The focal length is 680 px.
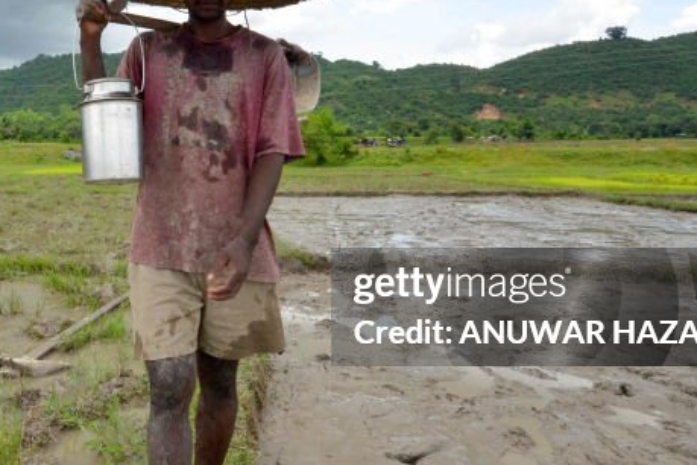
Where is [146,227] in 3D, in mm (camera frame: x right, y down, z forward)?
(-720, -14, 2363)

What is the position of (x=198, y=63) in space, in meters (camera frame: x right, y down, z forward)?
(-0.54, -0.61, 2.37)

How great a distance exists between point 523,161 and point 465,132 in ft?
85.3

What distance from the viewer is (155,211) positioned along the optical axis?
2352 millimetres

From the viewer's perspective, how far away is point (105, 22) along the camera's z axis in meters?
2.31

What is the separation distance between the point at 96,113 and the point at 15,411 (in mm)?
2696

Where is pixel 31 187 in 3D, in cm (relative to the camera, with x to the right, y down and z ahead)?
(-999, -131, 2004)

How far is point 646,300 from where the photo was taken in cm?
849

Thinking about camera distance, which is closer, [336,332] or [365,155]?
[336,332]

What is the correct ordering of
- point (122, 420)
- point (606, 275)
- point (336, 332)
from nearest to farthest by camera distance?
point (122, 420), point (336, 332), point (606, 275)

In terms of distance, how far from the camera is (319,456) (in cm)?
393

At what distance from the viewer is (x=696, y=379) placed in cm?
583

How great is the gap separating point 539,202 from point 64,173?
18.5 metres

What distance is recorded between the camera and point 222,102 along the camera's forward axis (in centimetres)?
237

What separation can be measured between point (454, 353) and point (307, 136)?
109 feet

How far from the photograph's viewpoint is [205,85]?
236 cm

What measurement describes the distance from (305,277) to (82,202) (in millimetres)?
9887

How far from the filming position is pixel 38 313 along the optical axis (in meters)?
6.40

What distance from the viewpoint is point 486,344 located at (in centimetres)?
654

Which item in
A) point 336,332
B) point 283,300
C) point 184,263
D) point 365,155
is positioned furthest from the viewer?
point 365,155

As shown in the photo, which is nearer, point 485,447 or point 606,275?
point 485,447

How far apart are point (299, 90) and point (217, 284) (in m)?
1.07

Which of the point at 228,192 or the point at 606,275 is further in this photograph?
the point at 606,275
